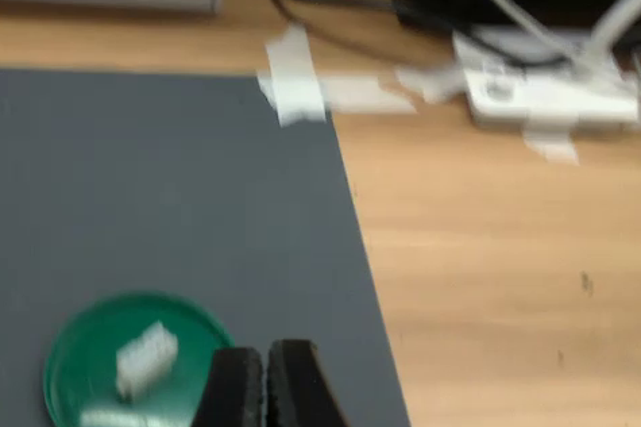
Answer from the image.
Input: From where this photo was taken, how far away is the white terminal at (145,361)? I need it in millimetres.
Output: 349 millimetres
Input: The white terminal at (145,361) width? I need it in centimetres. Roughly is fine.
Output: 3 centimetres
